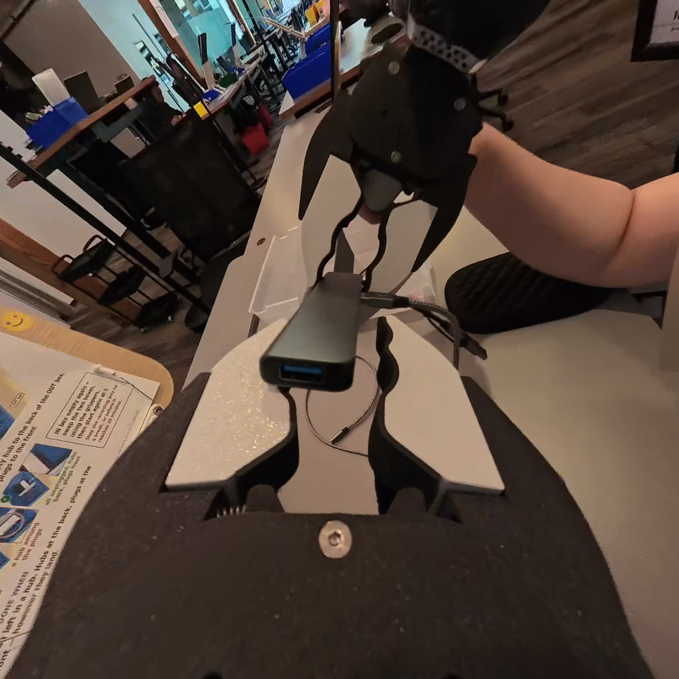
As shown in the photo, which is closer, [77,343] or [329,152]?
[329,152]

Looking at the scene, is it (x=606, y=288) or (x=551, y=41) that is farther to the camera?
(x=551, y=41)

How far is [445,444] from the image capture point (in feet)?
0.231

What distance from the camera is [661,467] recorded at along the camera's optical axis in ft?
0.814

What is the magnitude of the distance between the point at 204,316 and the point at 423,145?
213.1 cm

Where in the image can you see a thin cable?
(341, 433)

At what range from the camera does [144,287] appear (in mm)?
3228

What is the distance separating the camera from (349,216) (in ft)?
0.579

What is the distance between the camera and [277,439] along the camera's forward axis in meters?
0.071

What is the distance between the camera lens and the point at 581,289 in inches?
13.37

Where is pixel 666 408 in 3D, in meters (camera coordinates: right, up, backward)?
(0.307, -0.065, -0.267)

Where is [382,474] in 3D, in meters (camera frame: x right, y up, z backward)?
(0.011, -0.036, -0.075)

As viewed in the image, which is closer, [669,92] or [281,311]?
[281,311]

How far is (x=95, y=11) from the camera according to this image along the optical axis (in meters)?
4.405

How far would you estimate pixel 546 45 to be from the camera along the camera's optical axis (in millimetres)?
2194

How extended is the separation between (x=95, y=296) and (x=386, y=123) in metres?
3.149

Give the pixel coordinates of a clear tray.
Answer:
(279, 272)

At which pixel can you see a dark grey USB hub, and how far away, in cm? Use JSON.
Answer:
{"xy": [323, 323], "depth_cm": 10.5}

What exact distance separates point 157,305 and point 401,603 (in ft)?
9.718

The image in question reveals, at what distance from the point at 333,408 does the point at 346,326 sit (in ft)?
1.110
